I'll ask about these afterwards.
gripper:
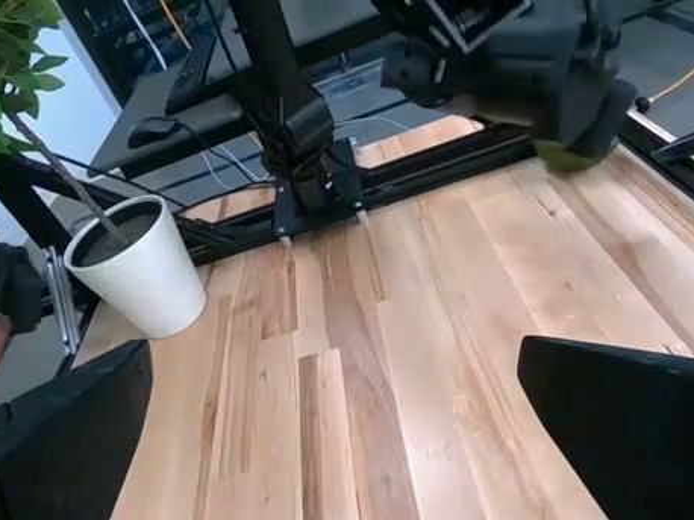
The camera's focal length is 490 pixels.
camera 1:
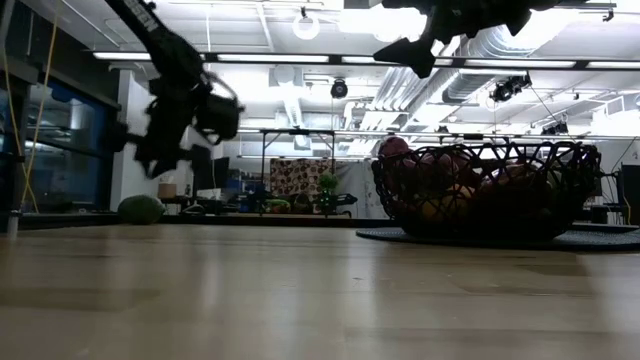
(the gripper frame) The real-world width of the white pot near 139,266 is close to 4.3 inches.
